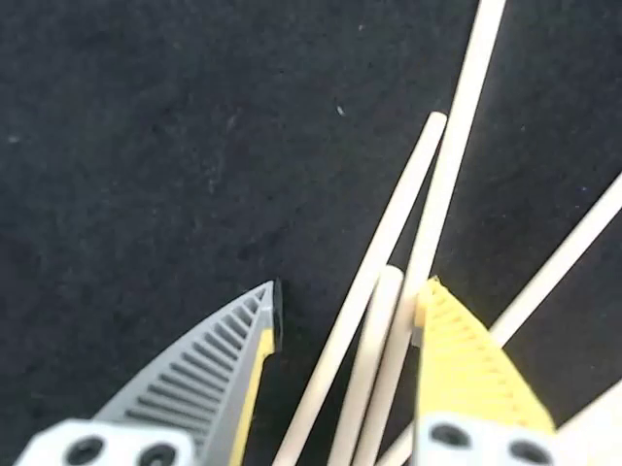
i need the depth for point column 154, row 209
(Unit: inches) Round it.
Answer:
I'd say 4 in.
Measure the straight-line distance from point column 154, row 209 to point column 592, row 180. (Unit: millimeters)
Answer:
approx 121 mm
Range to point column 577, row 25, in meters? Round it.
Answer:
The depth is 0.12 m.
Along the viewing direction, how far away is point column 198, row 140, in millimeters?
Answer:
It's roughly 109 mm from the lens.
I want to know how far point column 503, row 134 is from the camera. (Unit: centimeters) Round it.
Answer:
About 12 cm.
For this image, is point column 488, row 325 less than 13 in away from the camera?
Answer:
Yes
